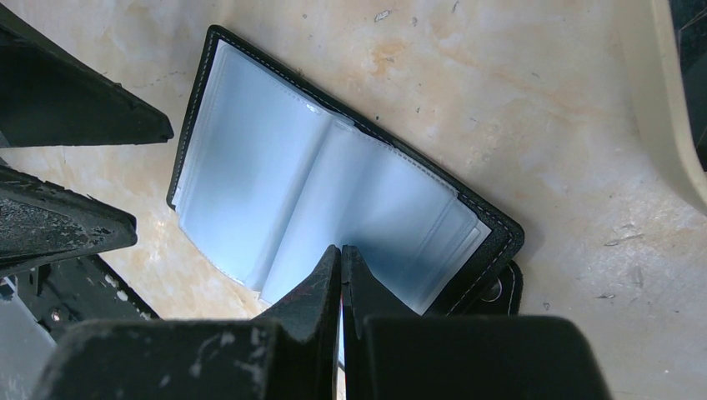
Query: What's the depth to the point at x=248, y=150? No need to be exact.
Result: 0.16 metres
Query: How far does the camera sit from the point at x=283, y=117? No need to be exact.
Result: 0.15 metres
Query: Estimate the camera's range to the point at x=660, y=237. No need to be exact.
Result: 0.10 metres
